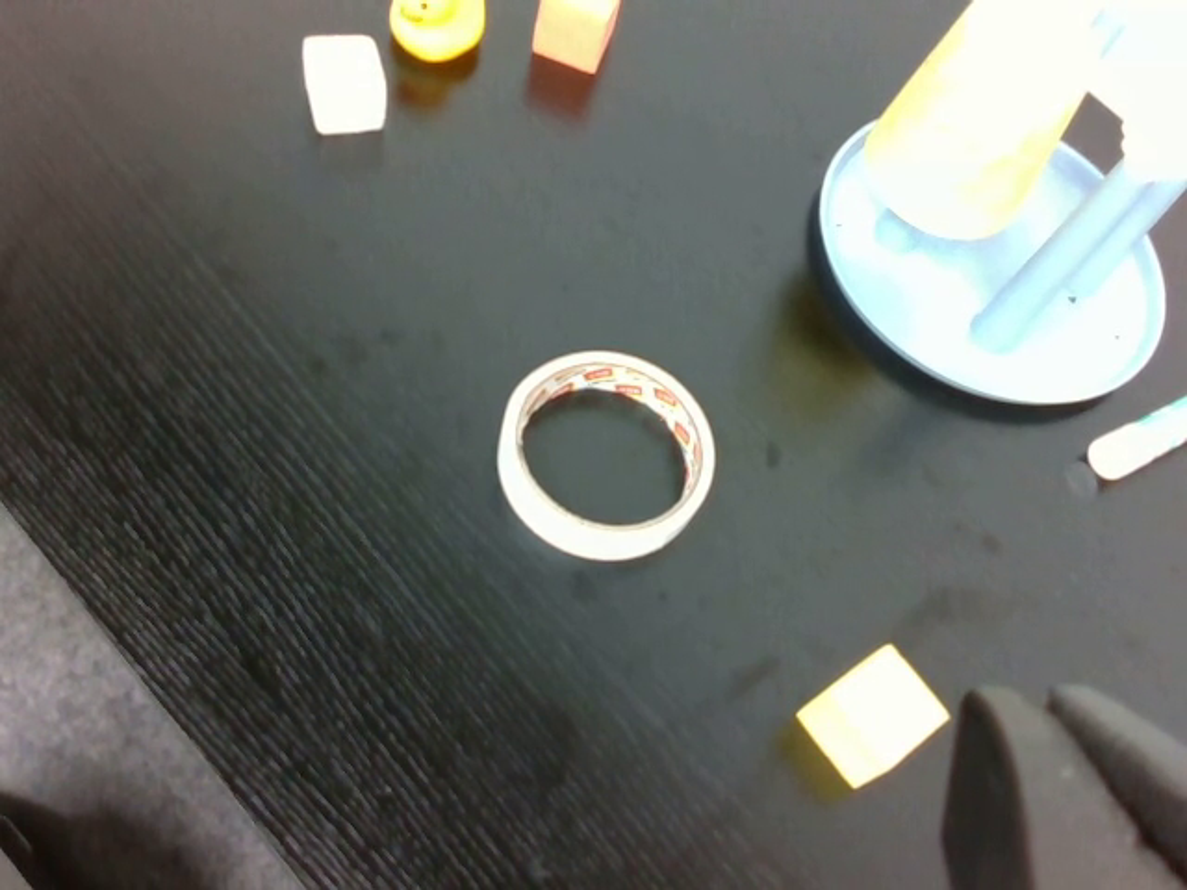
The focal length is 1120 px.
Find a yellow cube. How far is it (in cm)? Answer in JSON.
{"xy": [880, 712], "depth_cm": 42.5}
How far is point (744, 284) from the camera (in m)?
0.557
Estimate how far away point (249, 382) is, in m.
0.472
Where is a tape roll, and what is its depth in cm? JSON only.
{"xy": [612, 371], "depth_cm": 50.7}
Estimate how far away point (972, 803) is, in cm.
10.7
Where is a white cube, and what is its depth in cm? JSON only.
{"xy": [344, 69], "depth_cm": 53.8}
